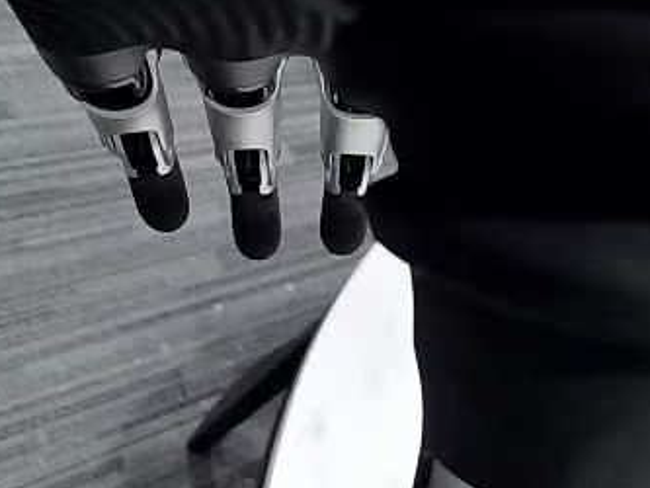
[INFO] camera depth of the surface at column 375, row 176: 0.165 m.
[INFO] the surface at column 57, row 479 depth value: 0.600 m.
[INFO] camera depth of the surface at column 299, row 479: 0.296 m.
